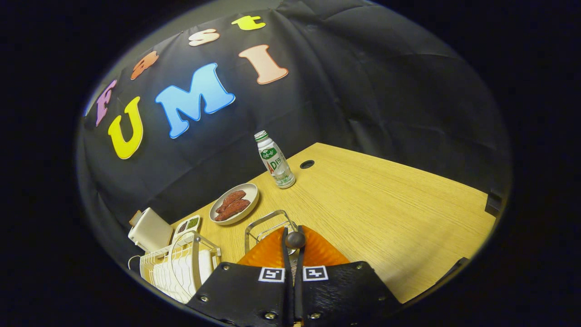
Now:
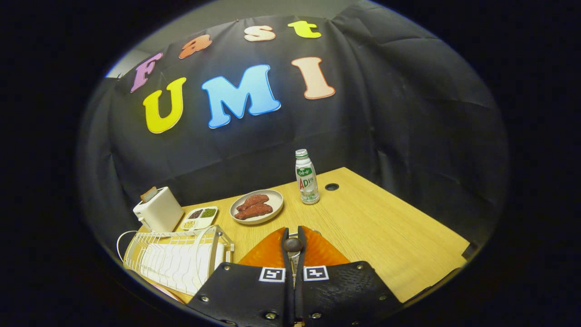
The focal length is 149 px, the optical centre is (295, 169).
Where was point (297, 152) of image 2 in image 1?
[256, 135]
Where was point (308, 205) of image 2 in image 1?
[285, 189]
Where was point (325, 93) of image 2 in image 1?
[278, 75]
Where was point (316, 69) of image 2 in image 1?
[264, 55]
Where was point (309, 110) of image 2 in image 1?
[265, 95]
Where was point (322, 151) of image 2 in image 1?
[289, 132]
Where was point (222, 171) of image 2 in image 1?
[195, 178]
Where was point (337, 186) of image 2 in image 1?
[312, 162]
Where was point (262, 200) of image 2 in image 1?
[239, 196]
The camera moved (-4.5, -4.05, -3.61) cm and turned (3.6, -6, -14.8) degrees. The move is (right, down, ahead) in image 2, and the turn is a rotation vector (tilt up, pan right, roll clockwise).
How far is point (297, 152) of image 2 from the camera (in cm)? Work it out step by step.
In image 1: (256, 135)
Lens distortion: too large to triangulate
Estimated depth ≈ 41.5 cm
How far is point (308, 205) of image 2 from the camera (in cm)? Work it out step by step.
In image 1: (285, 189)
Lens distortion: too large to triangulate
Estimated depth ≈ 45.6 cm
